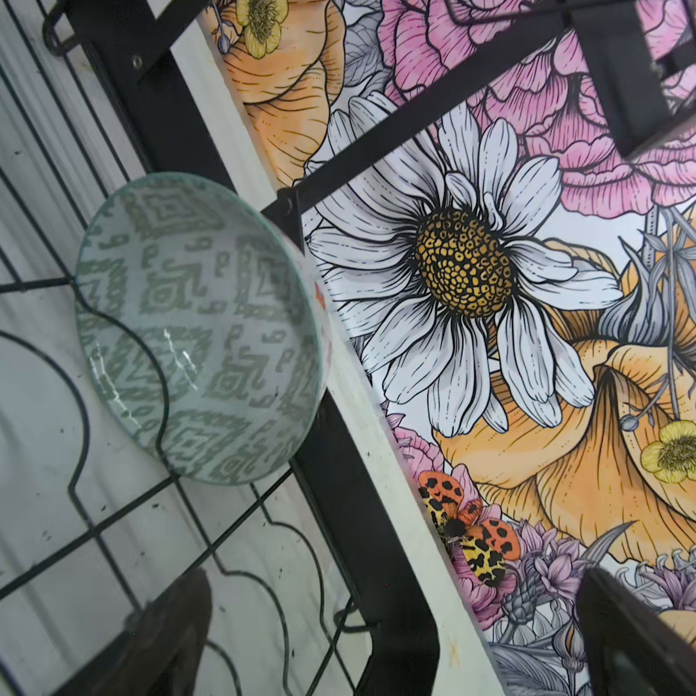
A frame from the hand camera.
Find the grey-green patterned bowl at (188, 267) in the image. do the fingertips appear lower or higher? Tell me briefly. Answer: The fingertips are lower in the image.
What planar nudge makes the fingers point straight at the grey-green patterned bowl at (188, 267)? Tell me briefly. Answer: That's 0.10m left and 0.04m up.
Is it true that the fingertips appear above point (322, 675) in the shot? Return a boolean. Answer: True.
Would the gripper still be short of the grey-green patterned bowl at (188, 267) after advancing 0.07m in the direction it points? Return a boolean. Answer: True
